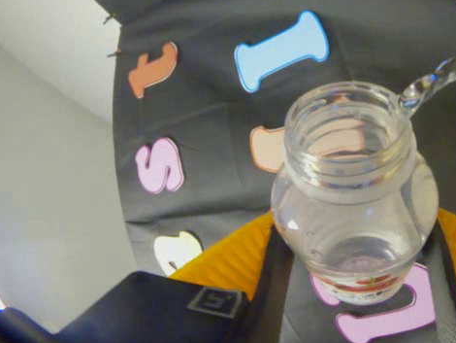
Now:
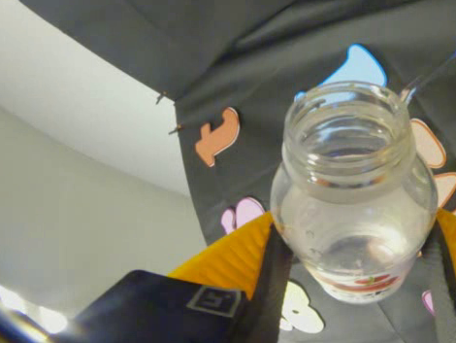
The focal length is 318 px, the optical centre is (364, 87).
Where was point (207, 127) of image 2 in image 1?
[145, 58]
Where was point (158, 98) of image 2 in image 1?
[106, 19]
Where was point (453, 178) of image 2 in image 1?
hidden
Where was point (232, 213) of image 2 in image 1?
[148, 150]
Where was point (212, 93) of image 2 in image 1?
[159, 25]
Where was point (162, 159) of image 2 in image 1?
[93, 80]
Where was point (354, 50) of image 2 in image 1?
[306, 16]
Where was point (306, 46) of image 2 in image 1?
[261, 0]
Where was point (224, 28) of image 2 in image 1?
out of view
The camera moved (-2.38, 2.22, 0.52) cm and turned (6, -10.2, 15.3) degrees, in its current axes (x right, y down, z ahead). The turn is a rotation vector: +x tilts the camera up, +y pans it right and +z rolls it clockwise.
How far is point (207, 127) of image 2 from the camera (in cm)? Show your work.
Same point in image 1: (145, 58)
Lens distortion: too large to triangulate
Depth ≈ 113.9 cm
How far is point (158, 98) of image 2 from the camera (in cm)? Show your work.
Same point in image 1: (106, 19)
Lens distortion: too large to triangulate
Depth ≈ 130.5 cm
